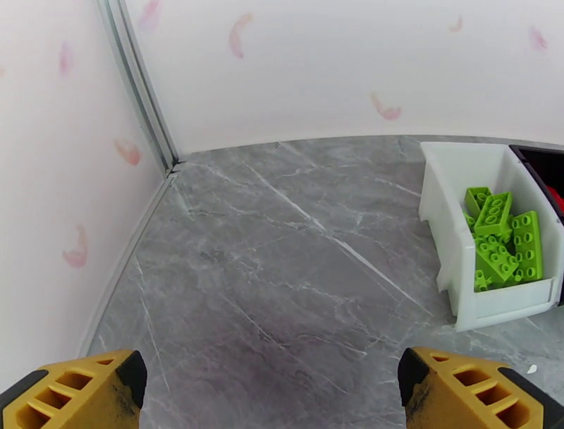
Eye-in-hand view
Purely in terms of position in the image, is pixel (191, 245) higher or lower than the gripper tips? Higher.
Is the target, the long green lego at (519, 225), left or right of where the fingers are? Right.
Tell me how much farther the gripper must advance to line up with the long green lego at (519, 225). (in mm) 124 millimetres.
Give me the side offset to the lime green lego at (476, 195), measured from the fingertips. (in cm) Right 23.4 centimetres.
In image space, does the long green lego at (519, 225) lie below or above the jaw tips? Above.
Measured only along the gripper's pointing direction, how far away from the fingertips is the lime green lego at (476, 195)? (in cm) 20.2 centimetres.
